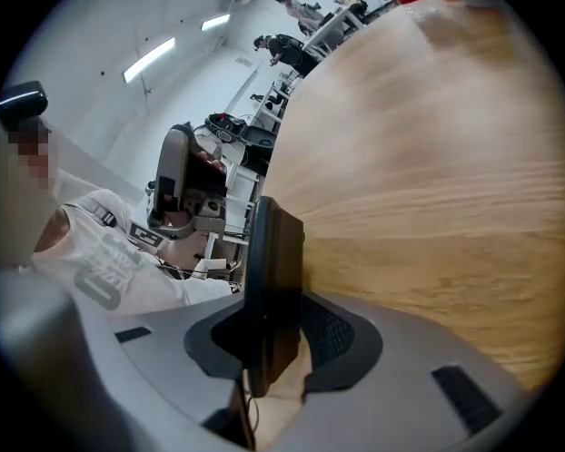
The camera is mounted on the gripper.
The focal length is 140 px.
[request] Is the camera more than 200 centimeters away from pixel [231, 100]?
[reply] yes
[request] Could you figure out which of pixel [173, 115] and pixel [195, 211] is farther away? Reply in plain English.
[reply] Probably pixel [173, 115].
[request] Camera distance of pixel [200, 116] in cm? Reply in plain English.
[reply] Close to 270 centimeters.
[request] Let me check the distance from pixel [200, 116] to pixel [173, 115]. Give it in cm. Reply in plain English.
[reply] 74 centimeters or so.
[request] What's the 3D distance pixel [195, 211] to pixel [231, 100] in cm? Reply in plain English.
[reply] About 457 centimeters apart.
